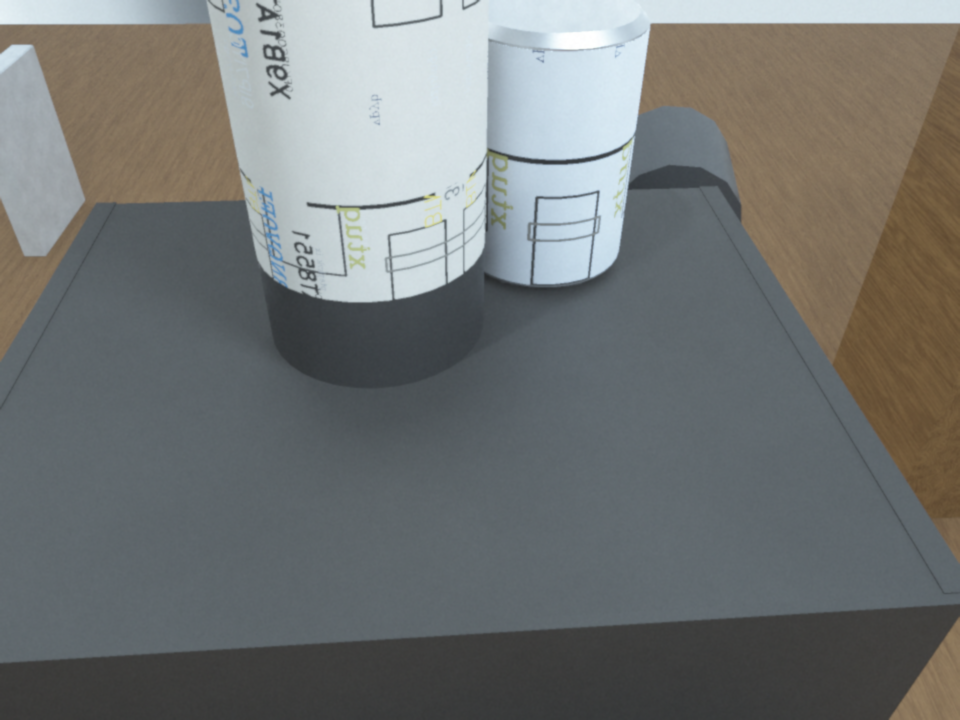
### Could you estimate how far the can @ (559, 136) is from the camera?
~30.6 centimetres

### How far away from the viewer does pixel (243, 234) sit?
~38.9 centimetres

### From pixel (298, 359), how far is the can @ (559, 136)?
~13.1 centimetres

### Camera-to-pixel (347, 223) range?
~25.9 centimetres

